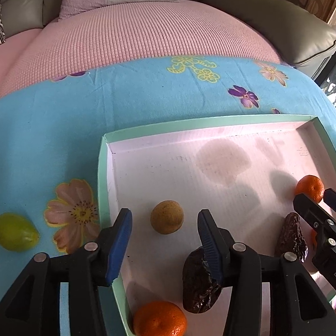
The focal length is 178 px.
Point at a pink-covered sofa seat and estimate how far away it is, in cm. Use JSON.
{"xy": [131, 37], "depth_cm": 27.8}
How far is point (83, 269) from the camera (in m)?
0.061
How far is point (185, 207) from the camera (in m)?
0.152
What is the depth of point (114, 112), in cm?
19.2
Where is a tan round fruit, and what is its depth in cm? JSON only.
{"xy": [166, 217], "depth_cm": 12.7}
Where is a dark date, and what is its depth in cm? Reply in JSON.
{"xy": [200, 281], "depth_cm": 10.1}
